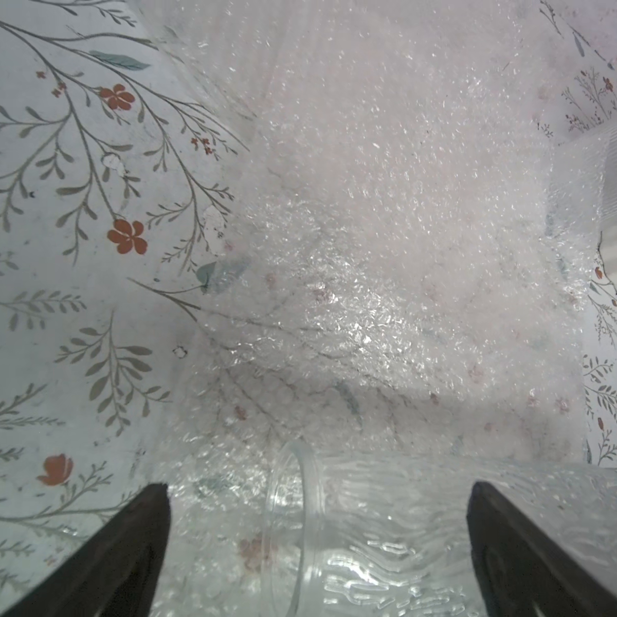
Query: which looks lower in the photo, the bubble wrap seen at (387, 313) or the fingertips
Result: the fingertips
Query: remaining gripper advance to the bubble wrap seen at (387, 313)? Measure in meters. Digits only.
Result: 0.133
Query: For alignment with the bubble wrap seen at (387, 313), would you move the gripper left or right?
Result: right
